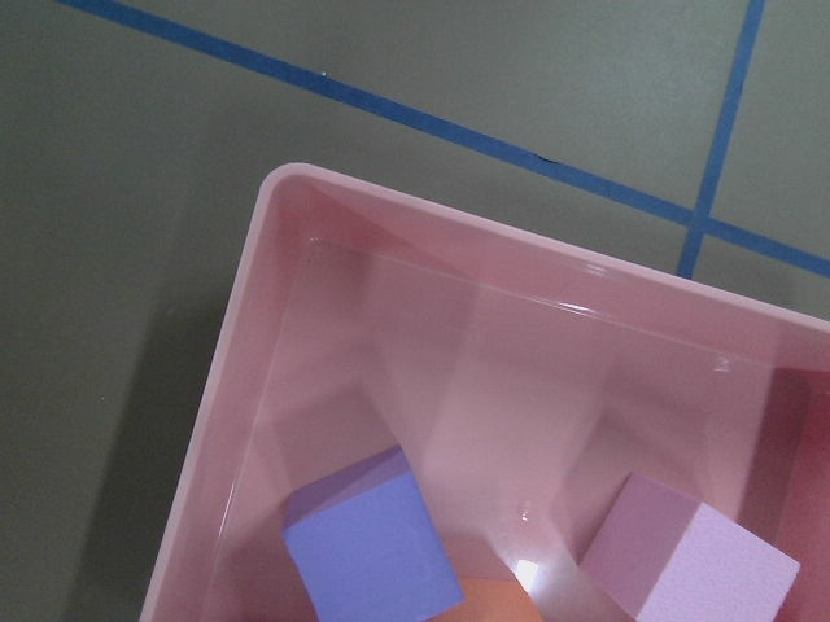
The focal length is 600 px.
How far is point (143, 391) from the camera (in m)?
0.317
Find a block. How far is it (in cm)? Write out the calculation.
Location: (365, 544)
Opposite edges: (304, 579), (432, 523)
Size in the image = sqrt((432 - 304)^2 + (579 - 523)^2) = 140 px
Real size ≈ 6.0 cm
Distance = focal length * real size / size in the image = 600 * 6.0 / 140 = 25.7 cm
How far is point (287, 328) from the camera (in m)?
0.330
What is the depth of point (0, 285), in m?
0.311
